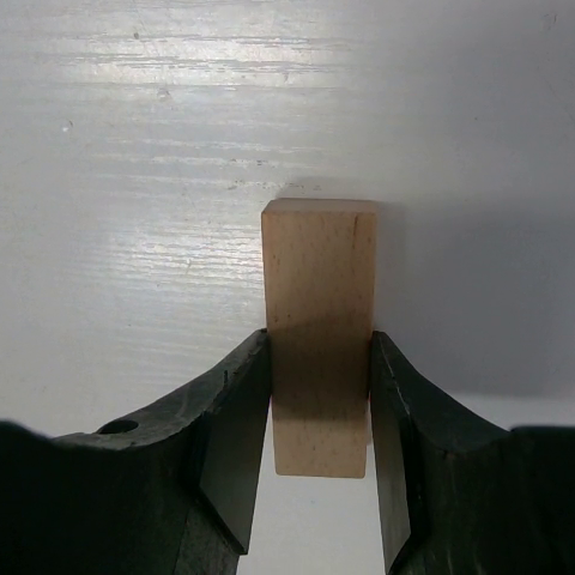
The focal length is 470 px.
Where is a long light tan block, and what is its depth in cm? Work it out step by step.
Position in the image: (319, 242)
Edges: (271, 338), (369, 338)
Span in the image = 369 - 271 = 98 px
Real span ~ 2.8 cm
Depth = focal length * real span / span in the image = 470 * 2.8 / 98 = 13.4 cm
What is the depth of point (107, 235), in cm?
14.4
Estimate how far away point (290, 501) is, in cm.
18.1
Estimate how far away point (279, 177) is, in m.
0.132
